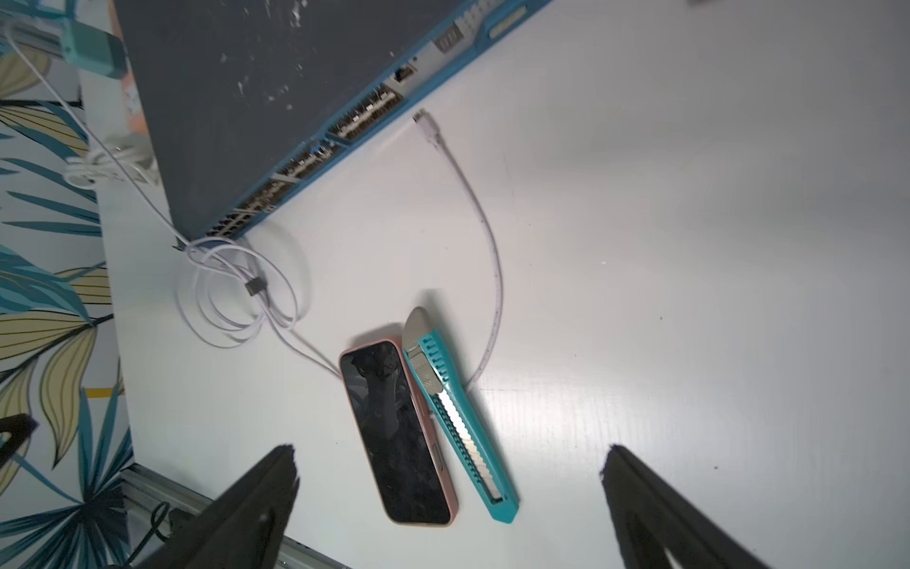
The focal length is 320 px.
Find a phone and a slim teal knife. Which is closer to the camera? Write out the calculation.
Phone: at (390, 408), depth ≈ 26.9 cm
Slim teal knife: at (428, 356), depth ≈ 23.6 cm
Depths: 23.6 < 26.9
Answer: slim teal knife
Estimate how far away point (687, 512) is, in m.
0.068
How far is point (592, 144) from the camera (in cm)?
19.3
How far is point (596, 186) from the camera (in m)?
0.194
